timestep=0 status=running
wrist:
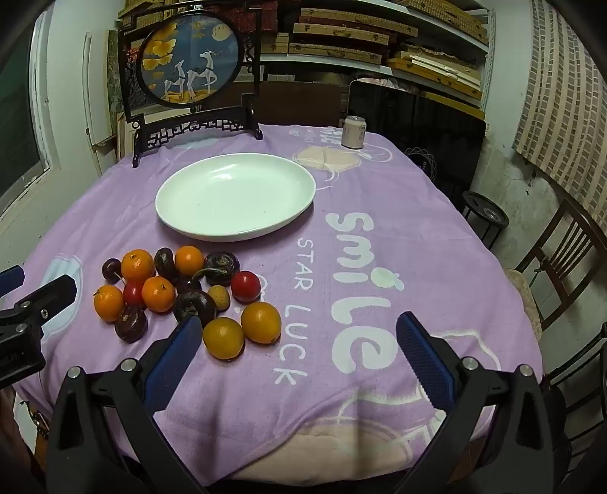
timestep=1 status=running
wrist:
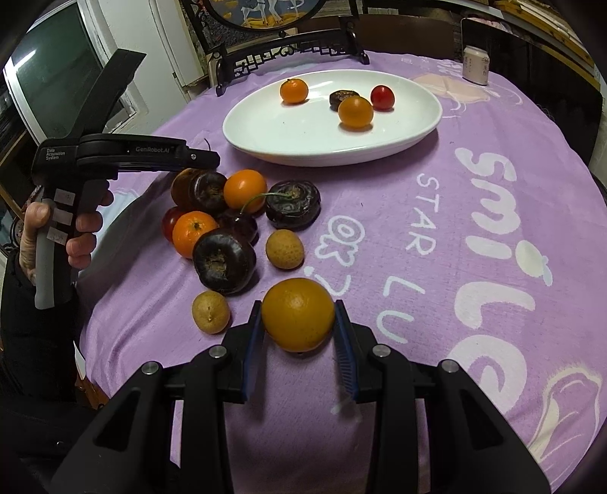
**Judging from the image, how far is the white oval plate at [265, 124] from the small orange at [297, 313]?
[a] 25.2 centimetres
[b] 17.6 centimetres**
a

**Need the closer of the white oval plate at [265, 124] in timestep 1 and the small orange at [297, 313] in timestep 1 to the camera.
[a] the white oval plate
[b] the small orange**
b

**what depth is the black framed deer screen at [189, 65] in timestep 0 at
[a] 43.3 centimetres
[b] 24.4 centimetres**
a

